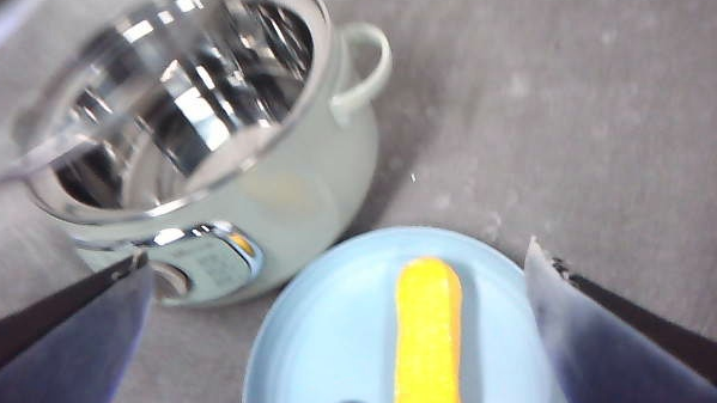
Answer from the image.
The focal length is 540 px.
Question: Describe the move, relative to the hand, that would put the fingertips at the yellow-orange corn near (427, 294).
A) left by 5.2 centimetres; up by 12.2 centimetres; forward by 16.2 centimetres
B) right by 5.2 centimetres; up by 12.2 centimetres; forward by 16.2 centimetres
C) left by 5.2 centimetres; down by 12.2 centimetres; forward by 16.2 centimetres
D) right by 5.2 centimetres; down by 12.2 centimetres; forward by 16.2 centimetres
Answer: D

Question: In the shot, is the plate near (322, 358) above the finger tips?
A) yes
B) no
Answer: B

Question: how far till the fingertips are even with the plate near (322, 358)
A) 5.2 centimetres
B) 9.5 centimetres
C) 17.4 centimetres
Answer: C

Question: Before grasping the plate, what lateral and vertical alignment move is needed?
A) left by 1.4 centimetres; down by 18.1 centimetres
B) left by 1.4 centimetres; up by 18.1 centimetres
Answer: A

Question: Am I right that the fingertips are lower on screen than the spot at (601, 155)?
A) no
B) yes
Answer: B

